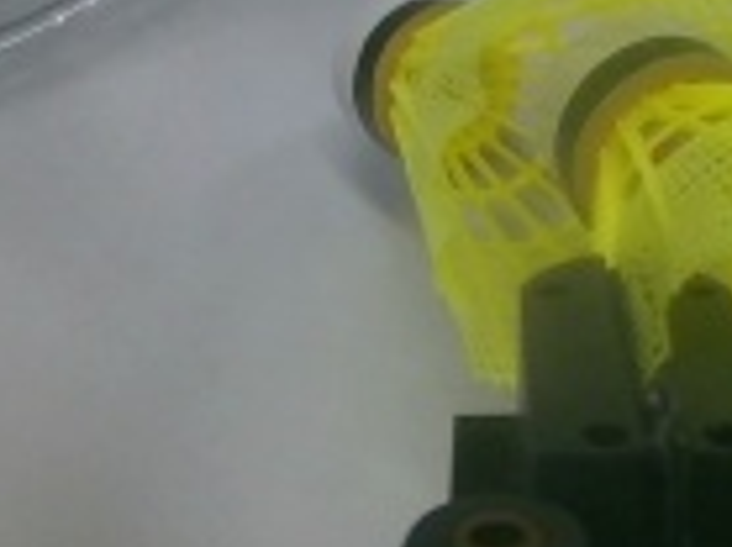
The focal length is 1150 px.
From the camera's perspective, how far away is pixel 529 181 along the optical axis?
13.7 centimetres

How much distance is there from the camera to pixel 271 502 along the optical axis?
0.500 ft

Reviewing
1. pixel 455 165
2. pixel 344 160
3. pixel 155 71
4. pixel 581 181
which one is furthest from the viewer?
pixel 155 71

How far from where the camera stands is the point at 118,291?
186 millimetres

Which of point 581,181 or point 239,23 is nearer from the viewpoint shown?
point 581,181

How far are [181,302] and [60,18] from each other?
0.300 feet

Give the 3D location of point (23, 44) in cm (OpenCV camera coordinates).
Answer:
(-6.8, -4.6, 24.2)

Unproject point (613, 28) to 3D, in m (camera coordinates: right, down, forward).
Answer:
(0.032, -0.032, 0.145)

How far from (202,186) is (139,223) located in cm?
1.2

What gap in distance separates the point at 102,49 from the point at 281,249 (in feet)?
0.246

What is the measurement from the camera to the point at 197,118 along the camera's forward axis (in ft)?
0.699

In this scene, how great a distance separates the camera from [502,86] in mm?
147

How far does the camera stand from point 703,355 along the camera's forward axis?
0.087 metres

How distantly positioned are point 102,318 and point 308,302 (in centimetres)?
3.3

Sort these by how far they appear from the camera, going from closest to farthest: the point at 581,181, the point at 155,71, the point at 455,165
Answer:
1. the point at 581,181
2. the point at 455,165
3. the point at 155,71

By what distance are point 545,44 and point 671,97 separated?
0.104 ft

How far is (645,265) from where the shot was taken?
0.356 ft

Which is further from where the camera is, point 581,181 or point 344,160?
point 344,160

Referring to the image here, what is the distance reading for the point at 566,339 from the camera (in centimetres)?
9.1

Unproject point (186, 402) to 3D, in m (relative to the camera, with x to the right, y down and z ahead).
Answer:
(-0.025, 0.018, 0.168)

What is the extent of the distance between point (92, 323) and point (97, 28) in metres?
0.082

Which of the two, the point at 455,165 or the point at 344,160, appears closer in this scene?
the point at 455,165

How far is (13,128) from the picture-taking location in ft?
0.732
